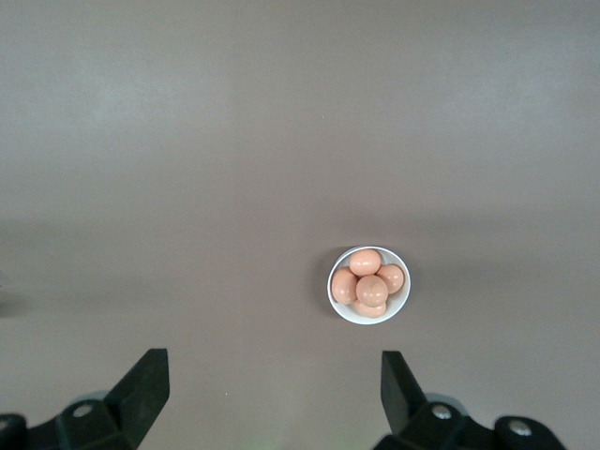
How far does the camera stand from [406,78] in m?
0.495

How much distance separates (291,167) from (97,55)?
0.297 m

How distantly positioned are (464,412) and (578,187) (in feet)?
1.323

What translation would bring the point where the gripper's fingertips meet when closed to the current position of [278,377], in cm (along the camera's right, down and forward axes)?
(-2.7, 18.7, 42.8)

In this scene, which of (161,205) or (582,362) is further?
(582,362)

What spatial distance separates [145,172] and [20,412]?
0.459 meters

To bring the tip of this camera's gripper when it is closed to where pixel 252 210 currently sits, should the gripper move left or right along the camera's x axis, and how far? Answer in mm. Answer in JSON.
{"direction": "left", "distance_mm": 62}

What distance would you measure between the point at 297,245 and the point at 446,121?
277mm

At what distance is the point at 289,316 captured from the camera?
56.9cm

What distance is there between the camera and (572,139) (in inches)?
20.36

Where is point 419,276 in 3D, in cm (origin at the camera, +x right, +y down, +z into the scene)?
(18.1, 7.6, 55.8)

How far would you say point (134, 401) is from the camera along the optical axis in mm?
119

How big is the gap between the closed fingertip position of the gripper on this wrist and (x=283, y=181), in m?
0.380

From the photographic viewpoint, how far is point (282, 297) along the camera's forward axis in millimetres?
562

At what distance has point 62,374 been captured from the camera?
1.907ft

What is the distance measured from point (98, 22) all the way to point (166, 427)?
625 millimetres

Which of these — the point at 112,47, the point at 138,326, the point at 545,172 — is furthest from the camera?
the point at 138,326

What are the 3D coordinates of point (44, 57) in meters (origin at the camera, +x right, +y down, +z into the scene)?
(-0.343, -0.225, 0.479)

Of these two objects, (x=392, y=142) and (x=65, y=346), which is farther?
(x=65, y=346)

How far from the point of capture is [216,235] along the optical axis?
0.538 metres

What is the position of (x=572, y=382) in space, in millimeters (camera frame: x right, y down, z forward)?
(449, 260, 597)

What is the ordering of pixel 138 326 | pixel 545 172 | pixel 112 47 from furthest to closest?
1. pixel 138 326
2. pixel 545 172
3. pixel 112 47

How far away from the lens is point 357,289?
0.502 m

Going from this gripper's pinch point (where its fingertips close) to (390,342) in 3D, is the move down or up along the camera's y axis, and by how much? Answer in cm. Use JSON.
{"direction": "down", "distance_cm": 12.7}

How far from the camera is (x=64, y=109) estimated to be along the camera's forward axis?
494mm

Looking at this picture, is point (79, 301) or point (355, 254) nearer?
point (355, 254)

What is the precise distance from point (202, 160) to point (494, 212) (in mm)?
434
